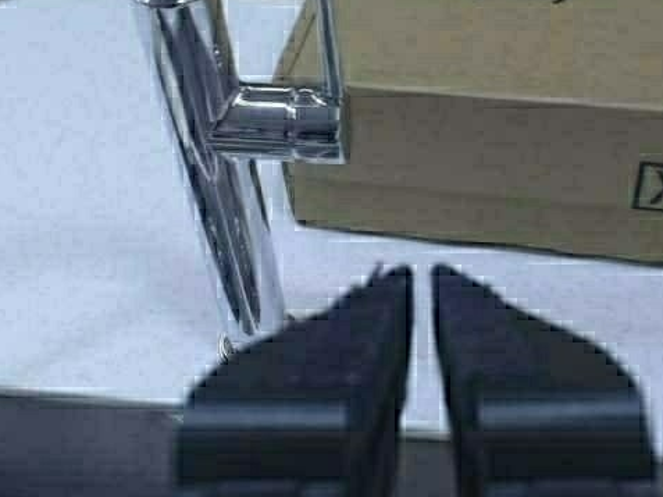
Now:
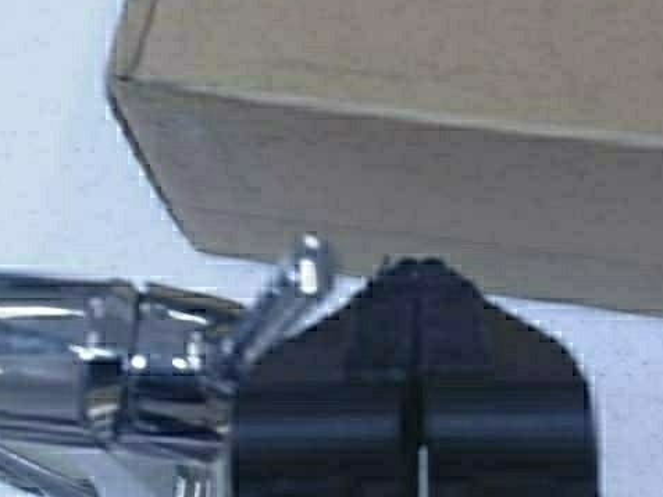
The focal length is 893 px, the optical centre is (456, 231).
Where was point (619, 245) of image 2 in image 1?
[552, 187]
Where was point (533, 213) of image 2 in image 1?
[500, 162]
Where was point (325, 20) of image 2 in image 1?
[388, 54]
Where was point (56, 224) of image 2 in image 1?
hidden
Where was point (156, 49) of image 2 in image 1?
[299, 65]
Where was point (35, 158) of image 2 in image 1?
hidden
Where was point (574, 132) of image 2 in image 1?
[517, 96]
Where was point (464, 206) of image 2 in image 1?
[462, 160]
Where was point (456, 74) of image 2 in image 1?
[456, 74]
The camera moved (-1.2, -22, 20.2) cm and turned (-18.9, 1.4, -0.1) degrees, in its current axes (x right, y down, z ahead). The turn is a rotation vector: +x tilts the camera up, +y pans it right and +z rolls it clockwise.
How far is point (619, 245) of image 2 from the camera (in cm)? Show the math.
In image 1: (552, 187)
Lens distortion: small
Without the rotation = (552, 187) rotated by (18.9, -1.4, 0.1) degrees = (536, -124)
Disparity in y = -124 - 245 = -369 px
Pixels from centre = -124 - 231 = -355 px
Depth = (focal length * move down - pixels from centre * move ahead) / disparity = (893 * (-22) - (-355) * 20.2) / (-369) = (-19646 - (-7171)) / (-369) = -12475 / (-369) = 33.8 cm
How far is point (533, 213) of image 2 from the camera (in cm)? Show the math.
In image 1: (500, 162)
Lens distortion: small
Without the rotation = (500, 162) rotated by (18.9, -1.4, 0.1) degrees = (481, -154)
Disparity in y = -154 - 213 = -367 px
Pixels from centre = -154 - 231 = -385 px
Depth = (focal length * move down - pixels from centre * move ahead) / disparity = (893 * (-22) - (-385) * 20.2) / (-367) = (-19646 - (-7777)) / (-367) = -11869 / (-367) = 32.3 cm
